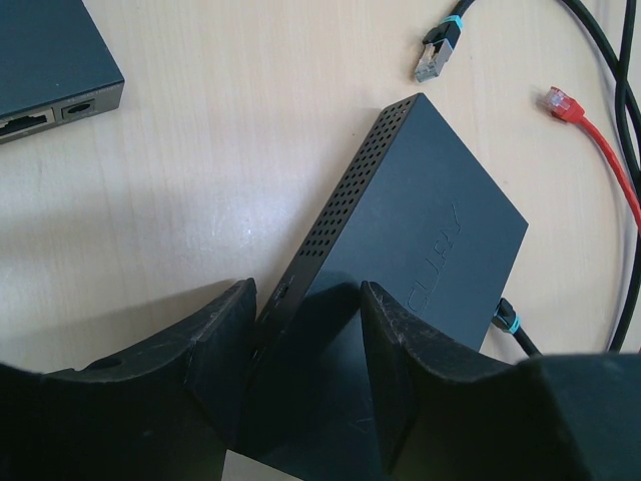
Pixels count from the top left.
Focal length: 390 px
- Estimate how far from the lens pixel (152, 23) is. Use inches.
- 5.3 inches.
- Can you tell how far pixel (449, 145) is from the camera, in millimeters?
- 174 millimeters.
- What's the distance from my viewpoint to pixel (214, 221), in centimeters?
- 14.6 centimeters.
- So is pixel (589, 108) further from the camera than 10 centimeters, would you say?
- Yes.
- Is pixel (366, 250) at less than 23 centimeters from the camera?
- Yes.
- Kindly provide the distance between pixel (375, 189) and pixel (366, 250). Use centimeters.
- 2.4 centimeters.
